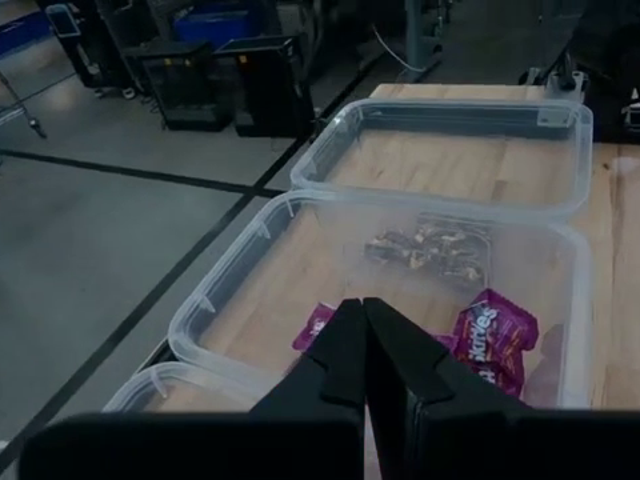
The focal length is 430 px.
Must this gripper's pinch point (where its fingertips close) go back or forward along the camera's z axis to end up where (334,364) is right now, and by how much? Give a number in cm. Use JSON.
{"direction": "back", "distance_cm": 3.9}

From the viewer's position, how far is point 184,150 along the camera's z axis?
2763 mm

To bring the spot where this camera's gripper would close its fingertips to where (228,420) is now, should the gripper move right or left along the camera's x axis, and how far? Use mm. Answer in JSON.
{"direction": "left", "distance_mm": 17}

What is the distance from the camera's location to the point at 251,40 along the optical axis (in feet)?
8.117

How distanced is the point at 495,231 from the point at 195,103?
281.4 cm

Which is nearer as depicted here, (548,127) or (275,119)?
(548,127)

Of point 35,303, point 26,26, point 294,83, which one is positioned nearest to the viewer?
point 35,303

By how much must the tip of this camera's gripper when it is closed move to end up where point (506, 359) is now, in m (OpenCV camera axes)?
(0.137, 0.074, 0.228)

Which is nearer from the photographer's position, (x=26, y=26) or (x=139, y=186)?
(x=139, y=186)

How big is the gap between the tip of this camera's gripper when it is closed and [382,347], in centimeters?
3.0

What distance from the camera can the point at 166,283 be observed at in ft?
6.041

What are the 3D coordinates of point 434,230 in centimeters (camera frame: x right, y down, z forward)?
(10.0, -0.9, 38.1)

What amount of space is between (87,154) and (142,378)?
3194 mm

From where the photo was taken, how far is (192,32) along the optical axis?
2.898m

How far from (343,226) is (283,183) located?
1860mm

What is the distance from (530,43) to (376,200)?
125.99 inches

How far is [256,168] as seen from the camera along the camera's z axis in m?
2.424

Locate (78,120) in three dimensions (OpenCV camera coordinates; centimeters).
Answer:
(-199.7, -98.4, 352.7)

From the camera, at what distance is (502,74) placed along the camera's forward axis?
2677mm

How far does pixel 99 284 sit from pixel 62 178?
1259 millimetres

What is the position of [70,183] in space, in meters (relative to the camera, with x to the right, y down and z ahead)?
(-1.583, -0.358, 2.705)

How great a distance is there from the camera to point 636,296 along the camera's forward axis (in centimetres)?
41.6

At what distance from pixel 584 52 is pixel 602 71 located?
1.30 inches

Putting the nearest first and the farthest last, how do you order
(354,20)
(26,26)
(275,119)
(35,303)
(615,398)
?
1. (615,398)
2. (35,303)
3. (275,119)
4. (354,20)
5. (26,26)

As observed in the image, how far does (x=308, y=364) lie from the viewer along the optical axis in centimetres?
7.0

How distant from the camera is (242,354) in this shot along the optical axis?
1.480 ft

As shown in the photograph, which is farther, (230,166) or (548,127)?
(230,166)
